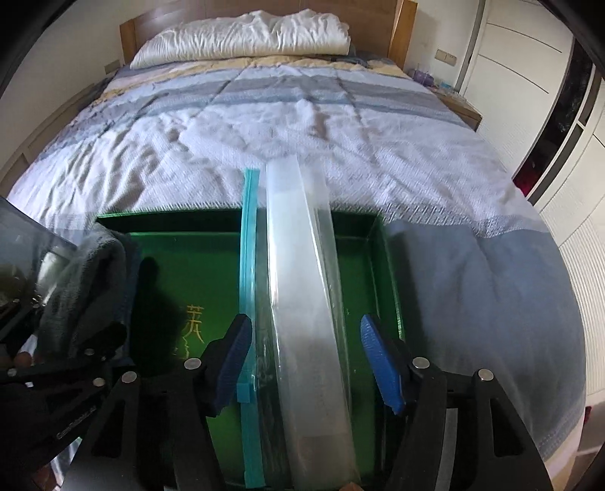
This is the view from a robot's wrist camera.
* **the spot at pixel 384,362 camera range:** 8.2 cm.
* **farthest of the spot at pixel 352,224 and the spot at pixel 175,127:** The spot at pixel 175,127.
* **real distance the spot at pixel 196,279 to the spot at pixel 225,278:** 2.7 cm.
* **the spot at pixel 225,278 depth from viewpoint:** 19.0 cm.
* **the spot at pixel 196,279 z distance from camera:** 18.8 cm.
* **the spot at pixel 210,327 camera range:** 16.8 cm.
